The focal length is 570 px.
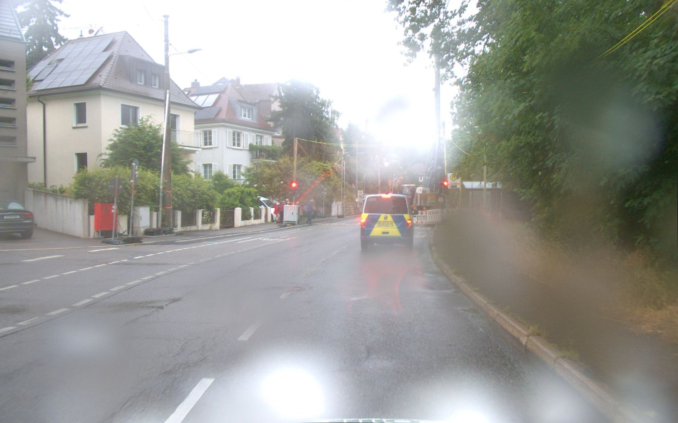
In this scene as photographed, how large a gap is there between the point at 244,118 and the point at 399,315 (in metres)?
50.6

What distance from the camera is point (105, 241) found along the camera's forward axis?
1987cm

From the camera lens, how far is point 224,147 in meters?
53.0

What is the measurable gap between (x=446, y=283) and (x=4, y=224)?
1589cm

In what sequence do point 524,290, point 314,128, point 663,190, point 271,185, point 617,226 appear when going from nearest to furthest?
point 663,190 < point 524,290 < point 617,226 < point 271,185 < point 314,128

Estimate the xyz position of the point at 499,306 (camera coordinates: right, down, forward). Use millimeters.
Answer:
(2253, 1361, 8280)

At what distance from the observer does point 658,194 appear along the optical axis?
9973mm

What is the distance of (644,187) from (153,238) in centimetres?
1876

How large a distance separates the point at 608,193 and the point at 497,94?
344 cm

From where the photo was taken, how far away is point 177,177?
2814 cm

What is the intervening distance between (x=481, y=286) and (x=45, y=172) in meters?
35.4

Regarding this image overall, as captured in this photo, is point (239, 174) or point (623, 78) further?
point (239, 174)

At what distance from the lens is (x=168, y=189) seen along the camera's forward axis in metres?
25.9

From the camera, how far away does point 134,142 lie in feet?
104

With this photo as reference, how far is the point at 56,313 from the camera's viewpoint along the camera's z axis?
27.2 feet

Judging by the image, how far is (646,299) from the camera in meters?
7.65

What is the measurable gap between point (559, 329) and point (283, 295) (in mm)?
4833

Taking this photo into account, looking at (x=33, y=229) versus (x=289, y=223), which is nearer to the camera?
(x=33, y=229)

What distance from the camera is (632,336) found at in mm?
6215

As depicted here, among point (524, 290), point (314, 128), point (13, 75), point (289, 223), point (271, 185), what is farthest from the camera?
point (314, 128)

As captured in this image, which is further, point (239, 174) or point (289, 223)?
point (239, 174)

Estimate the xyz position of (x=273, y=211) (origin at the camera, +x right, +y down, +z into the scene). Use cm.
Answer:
(-557, 27, 4479)

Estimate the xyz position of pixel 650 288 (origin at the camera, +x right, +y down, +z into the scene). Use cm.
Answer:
(434, 109, 807)
